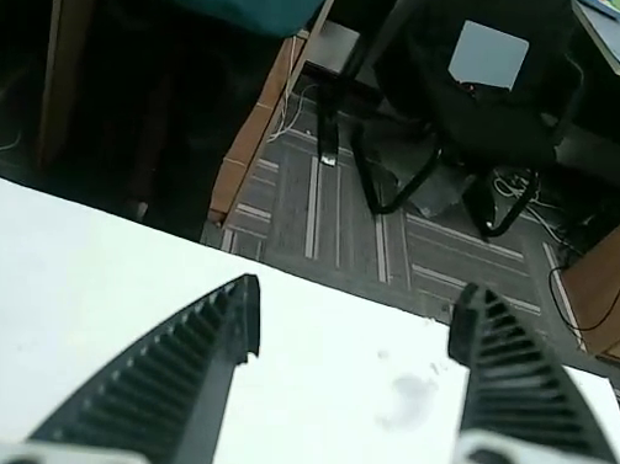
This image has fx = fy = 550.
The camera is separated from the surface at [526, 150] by 6 ft.
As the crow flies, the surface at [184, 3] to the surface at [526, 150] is 5 ft.
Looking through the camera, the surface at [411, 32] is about 7 ft away.
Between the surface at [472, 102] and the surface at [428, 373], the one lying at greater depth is the surface at [472, 102].
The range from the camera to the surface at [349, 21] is 7 ft.
